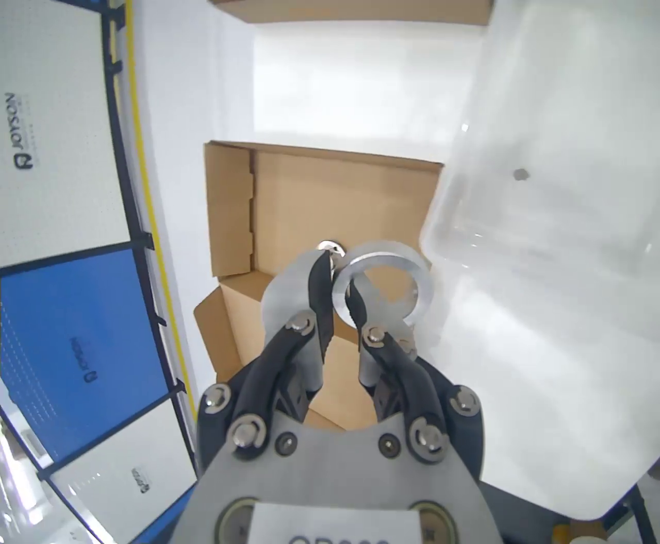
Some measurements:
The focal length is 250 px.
In this image, is the point at x=159, y=278 over 0.6m away from the camera?
Yes.
What's the depth of the point at x=373, y=142 in this frame? In m, please. Digits only.
0.28
How far back from the lens is the point at x=120, y=466? In m, please. Digits only.
1.64
What distance is the point at x=484, y=252 from the camera at? In m, please. Digits only.
0.25
What's the depth of the point at x=179, y=496 in this frame? In m, please. Digits only.
2.25
